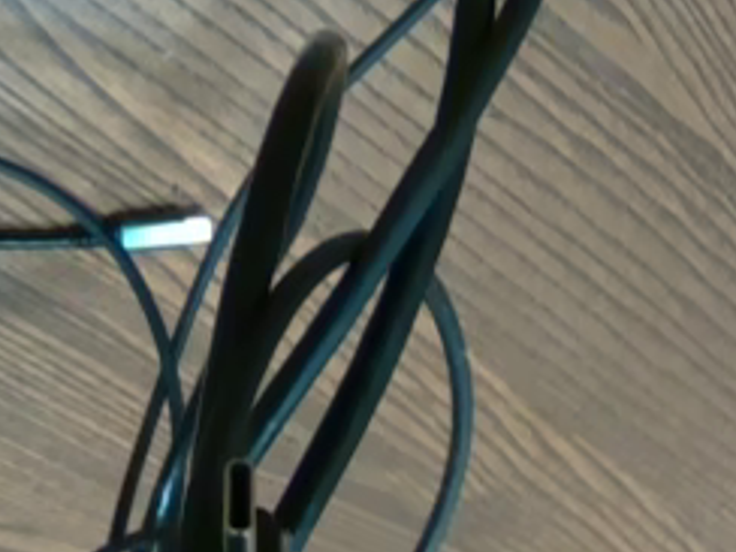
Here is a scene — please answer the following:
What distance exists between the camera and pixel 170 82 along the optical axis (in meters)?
0.283

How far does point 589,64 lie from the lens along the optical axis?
1.112 feet

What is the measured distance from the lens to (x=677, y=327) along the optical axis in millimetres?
441

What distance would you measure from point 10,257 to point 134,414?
85 mm

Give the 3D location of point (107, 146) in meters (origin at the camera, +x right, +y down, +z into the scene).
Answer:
(-0.078, -0.039, 0.286)

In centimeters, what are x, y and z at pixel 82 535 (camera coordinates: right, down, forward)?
(-11.4, 10.3, 38.0)

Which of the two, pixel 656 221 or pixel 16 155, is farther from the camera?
pixel 656 221

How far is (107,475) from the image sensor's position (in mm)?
366

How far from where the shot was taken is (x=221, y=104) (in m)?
0.294

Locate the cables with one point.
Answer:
(303,248)

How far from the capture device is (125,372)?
34.0 cm

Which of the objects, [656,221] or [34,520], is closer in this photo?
[34,520]

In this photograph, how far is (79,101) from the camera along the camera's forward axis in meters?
0.275

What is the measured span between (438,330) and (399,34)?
0.128 metres

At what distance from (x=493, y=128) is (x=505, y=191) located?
0.092 feet

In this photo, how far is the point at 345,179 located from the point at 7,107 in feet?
0.368

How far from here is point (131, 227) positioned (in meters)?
0.306

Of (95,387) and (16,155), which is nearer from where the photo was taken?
(16,155)
